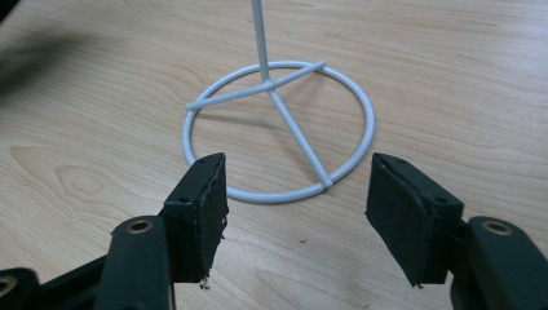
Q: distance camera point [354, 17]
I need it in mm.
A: The camera is 286mm from point [354, 17].
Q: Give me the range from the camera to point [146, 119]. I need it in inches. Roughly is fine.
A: 9in.
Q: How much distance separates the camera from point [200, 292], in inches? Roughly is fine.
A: About 5in from the camera.
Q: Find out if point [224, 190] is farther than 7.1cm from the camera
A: Yes.
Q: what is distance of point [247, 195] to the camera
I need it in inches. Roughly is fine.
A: Depth: 7in.
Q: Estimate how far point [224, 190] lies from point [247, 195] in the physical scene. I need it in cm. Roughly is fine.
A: Just about 7cm.
